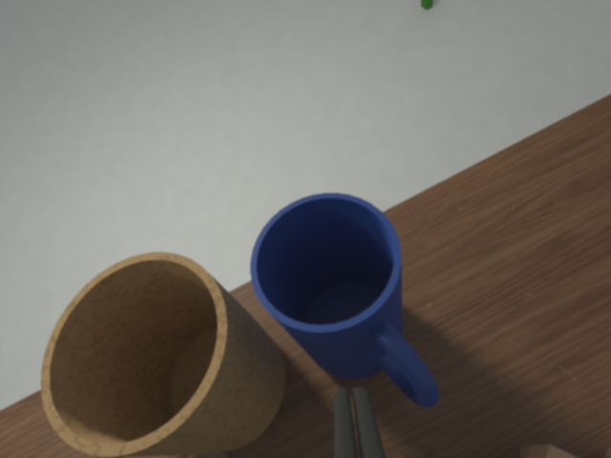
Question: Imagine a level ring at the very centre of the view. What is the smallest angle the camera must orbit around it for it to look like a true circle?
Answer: about 32 deg

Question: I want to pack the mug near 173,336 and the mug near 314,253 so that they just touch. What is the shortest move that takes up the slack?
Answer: about 15 millimeters

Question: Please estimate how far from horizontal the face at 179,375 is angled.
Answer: about 1 deg

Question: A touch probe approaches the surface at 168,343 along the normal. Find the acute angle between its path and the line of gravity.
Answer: about 88 deg

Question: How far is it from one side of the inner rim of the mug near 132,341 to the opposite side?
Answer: about 81 millimeters

